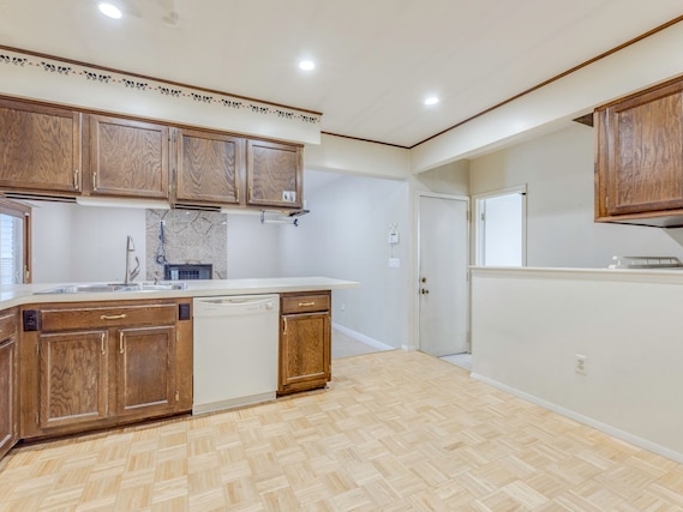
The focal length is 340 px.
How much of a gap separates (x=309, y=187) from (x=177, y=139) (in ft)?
12.2

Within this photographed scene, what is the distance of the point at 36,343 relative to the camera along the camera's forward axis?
2.03 metres

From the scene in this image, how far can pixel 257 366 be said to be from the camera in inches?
105

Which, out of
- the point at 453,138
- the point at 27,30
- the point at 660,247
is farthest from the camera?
the point at 453,138

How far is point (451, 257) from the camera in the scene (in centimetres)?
446

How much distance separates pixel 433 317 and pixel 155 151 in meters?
3.59

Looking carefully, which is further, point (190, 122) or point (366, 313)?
point (366, 313)

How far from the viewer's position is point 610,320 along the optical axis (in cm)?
232

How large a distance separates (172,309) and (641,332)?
10.3ft

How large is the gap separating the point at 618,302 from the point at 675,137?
105 centimetres

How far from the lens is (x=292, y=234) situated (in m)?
7.53

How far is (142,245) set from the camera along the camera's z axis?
6730 mm

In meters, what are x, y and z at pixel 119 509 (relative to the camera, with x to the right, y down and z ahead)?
(-1.03, 1.18, 1.54)

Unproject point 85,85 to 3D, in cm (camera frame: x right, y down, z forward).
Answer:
(-190, -126, 245)

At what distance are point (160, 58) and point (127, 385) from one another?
229 centimetres

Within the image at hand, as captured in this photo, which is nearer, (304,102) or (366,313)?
(304,102)

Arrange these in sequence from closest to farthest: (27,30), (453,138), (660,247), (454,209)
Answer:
(27,30)
(660,247)
(453,138)
(454,209)

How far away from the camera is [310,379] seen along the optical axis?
2.88m

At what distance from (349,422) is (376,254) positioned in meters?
2.64

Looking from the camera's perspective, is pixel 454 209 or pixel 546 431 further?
pixel 454 209

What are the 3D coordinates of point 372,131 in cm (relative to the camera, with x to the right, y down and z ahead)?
(34, -138, 372)

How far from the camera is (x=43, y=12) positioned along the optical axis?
74.1 inches

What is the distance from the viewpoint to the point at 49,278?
206 inches
